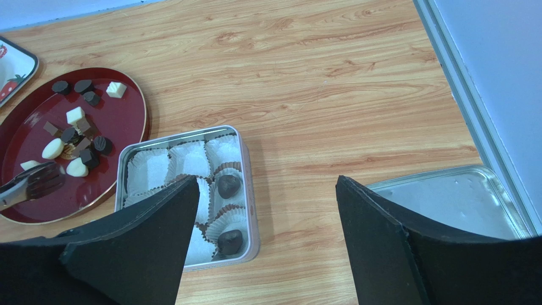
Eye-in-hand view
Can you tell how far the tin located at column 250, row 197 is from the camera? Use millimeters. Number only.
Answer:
372
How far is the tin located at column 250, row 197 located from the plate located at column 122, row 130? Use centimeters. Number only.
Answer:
27.8
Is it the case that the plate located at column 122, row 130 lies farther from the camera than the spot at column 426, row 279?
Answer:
Yes.
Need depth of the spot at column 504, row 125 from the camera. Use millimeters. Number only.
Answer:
420
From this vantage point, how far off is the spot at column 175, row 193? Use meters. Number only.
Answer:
0.116
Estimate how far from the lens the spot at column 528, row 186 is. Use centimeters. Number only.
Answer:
38.7
